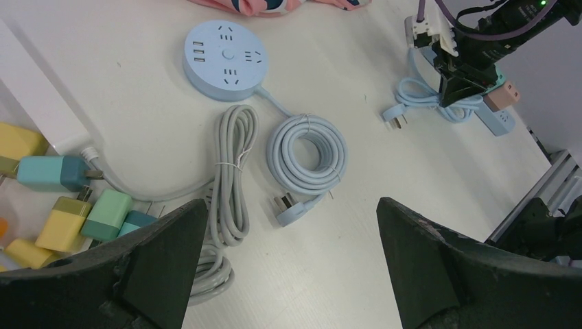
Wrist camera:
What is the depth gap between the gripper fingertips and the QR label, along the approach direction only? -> not in frame
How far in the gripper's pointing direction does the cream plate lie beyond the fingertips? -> cream plate not visible
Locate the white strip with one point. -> (34, 103)
